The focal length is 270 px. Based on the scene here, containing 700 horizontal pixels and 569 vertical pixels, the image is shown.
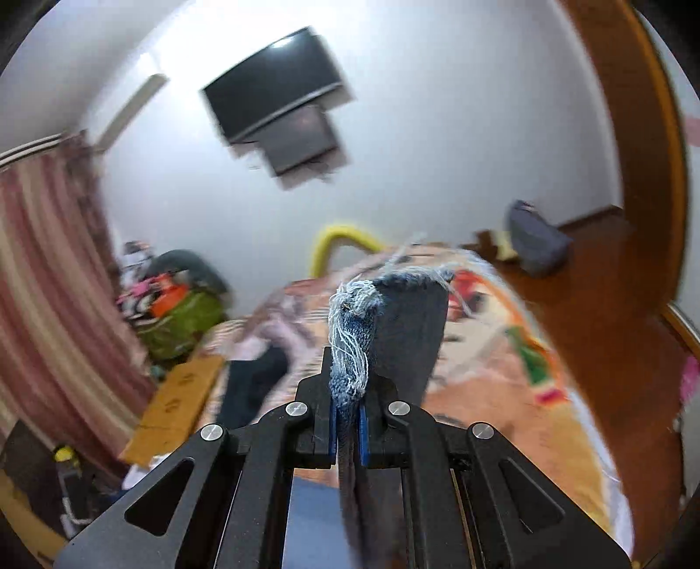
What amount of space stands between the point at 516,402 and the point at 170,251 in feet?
6.347

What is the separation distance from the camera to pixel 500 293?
0.494m

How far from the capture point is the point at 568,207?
131.7 centimetres

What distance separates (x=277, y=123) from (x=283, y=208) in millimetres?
511

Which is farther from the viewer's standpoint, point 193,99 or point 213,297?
point 213,297

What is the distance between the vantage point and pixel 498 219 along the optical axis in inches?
57.05

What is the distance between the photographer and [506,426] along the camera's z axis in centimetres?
27.6

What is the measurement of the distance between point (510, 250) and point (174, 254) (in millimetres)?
2138

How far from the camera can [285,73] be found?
1073 mm

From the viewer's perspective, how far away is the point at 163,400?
82.8 centimetres

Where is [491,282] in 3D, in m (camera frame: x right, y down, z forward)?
(0.332, -0.017, 0.539)

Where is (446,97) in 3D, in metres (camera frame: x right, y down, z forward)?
(0.574, -1.058, 1.130)

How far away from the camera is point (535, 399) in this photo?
0.287m

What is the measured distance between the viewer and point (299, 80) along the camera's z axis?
3.592 feet

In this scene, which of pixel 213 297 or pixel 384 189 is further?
pixel 213 297

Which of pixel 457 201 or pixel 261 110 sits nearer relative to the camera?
pixel 261 110

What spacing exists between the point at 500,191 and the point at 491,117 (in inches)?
18.25

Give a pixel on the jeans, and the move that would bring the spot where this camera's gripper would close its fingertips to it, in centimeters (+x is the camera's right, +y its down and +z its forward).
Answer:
[355, 333], offset (0.4, -2.1, -3.2)
